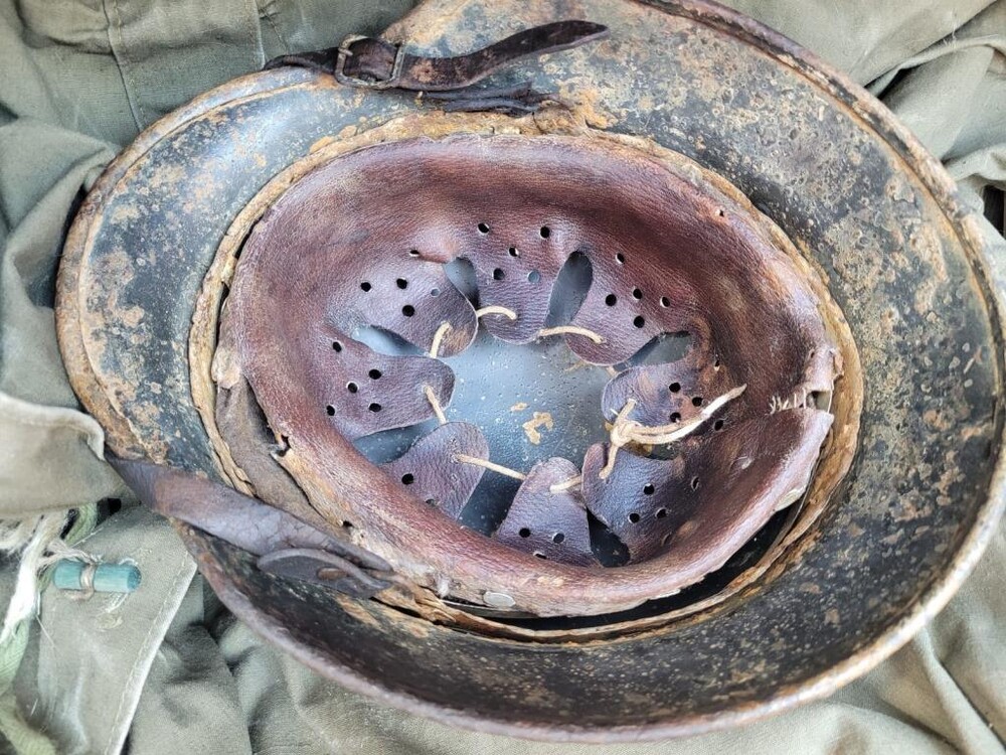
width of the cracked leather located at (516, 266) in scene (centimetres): 16.5
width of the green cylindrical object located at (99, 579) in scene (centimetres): 1.0
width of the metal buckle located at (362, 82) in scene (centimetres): 2.2
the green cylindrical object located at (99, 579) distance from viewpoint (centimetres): 52.1
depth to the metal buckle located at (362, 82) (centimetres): 49.6
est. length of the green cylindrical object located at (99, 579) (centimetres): 3.1
